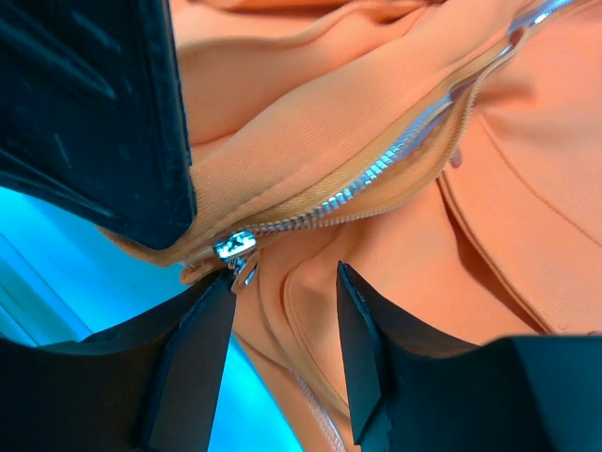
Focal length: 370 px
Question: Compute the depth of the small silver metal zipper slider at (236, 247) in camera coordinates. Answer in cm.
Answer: In this image, the depth of the small silver metal zipper slider at (236, 247) is roughly 10.8 centimeters.

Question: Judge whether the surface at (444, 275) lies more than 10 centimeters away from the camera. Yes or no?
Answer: yes

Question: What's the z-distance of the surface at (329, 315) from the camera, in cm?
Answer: The z-distance from the camera to the surface at (329, 315) is 19.0 centimeters.

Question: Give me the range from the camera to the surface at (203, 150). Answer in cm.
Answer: The z-distance from the camera to the surface at (203, 150) is 12.6 centimeters.

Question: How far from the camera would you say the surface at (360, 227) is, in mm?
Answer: Seen from the camera, the surface at (360, 227) lies at a depth of 204 millimeters.

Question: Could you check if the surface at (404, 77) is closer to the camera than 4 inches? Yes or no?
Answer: no

